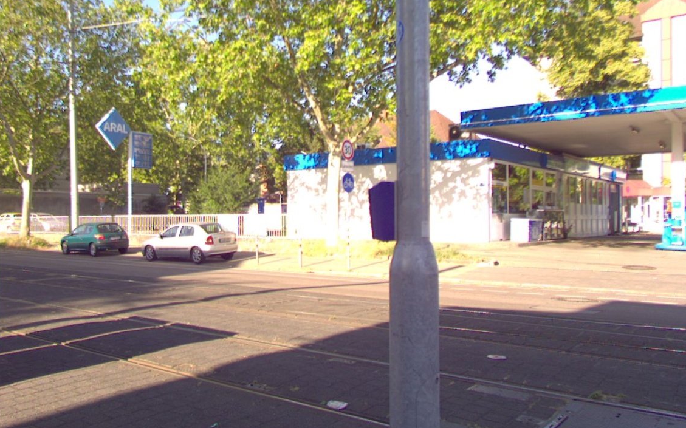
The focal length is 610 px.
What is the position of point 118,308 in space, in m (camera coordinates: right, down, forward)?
(-3.38, 1.39, 8.75)

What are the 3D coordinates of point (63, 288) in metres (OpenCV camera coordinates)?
(-5.57, 1.46, 11.42)

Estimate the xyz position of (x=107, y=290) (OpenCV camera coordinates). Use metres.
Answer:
(-4.48, 1.43, 11.08)

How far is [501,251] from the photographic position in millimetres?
21898

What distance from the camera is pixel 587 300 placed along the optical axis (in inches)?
450

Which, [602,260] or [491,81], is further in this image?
[491,81]

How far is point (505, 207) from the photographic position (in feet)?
83.9

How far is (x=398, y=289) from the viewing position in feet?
42.1

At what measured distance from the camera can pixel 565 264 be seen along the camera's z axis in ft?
60.2

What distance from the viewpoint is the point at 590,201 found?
37.3 metres

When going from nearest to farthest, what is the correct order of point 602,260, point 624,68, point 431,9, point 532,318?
point 431,9, point 532,318, point 602,260, point 624,68

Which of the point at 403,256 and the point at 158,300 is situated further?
the point at 403,256

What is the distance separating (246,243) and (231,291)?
14.0 m

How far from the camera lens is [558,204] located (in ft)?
104

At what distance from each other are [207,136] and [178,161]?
415 centimetres

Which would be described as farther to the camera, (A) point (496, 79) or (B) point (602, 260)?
(A) point (496, 79)

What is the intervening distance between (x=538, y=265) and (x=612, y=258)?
242cm

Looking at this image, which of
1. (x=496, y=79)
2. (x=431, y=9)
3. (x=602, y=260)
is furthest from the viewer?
(x=496, y=79)

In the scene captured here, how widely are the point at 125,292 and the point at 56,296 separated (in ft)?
4.05

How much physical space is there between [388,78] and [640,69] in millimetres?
39368

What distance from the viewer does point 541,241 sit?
84.2 feet

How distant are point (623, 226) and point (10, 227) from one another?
40.9 metres

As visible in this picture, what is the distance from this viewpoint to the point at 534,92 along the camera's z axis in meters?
64.4
